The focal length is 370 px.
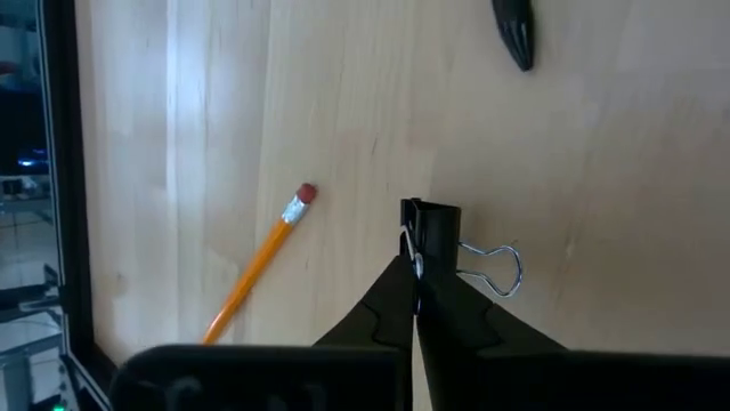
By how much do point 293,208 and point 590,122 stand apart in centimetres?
11.7

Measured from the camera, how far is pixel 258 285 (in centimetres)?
19.1

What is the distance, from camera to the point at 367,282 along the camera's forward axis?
150 mm

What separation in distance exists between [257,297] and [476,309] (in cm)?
14.6

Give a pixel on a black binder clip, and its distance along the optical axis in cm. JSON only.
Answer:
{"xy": [431, 233], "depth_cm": 10.8}

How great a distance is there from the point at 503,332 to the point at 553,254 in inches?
2.23

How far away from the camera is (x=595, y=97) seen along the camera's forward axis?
9.9 centimetres

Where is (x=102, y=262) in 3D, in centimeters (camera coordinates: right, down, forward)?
(-22.5, 4.4, 30.9)

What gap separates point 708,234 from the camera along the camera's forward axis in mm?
89

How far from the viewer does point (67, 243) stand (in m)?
0.338

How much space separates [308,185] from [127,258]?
20.3 centimetres

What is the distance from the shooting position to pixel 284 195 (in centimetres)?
17.3

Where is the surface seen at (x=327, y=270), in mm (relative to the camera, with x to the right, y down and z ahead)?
(-18, 26, 161)

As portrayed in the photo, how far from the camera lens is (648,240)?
95 millimetres

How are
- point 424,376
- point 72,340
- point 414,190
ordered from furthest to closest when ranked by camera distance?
point 72,340 > point 414,190 > point 424,376

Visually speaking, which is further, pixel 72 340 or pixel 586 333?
pixel 72 340

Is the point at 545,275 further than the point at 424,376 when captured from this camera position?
Yes

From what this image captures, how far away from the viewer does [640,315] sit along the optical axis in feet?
0.321
